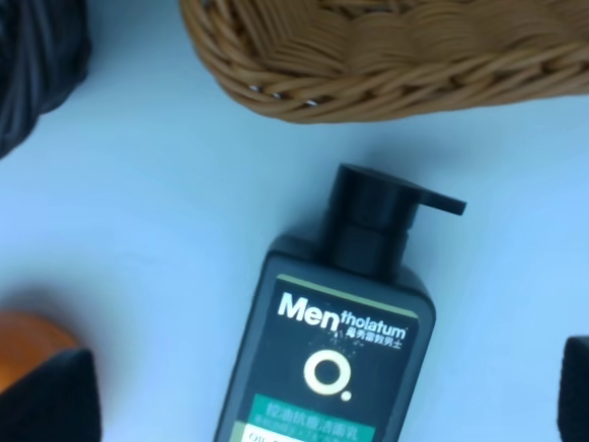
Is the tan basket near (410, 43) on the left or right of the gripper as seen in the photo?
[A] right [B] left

[A]

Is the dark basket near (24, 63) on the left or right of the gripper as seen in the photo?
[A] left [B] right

[A]

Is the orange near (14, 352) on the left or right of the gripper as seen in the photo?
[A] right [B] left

[B]

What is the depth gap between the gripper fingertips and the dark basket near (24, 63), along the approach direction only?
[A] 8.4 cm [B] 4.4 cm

[B]

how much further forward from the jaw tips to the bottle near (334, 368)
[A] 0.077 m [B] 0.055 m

[A]

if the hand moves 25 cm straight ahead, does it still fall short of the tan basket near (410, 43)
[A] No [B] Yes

[A]

